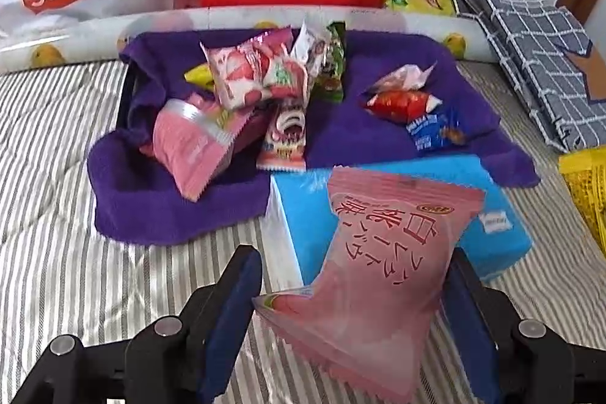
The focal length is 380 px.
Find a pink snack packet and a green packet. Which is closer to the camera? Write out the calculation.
Pink snack packet: at (361, 320), depth ≈ 9.3 cm
Green packet: at (330, 77), depth ≈ 34.9 cm
Depths: 9.3 < 34.9
Closer to the camera: pink snack packet
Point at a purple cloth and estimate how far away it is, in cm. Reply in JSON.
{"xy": [140, 207], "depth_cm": 20.2}
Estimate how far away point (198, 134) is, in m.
0.217
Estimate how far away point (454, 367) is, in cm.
20.9
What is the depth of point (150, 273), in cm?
20.9
